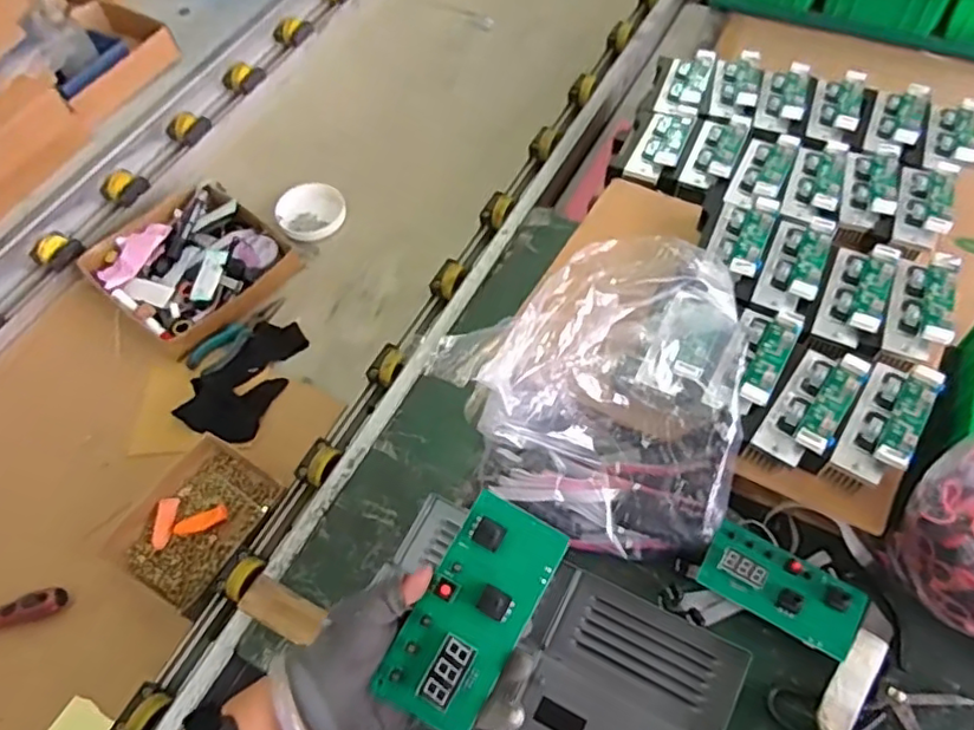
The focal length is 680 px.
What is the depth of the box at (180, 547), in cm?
75.9
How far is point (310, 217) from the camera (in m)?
1.00
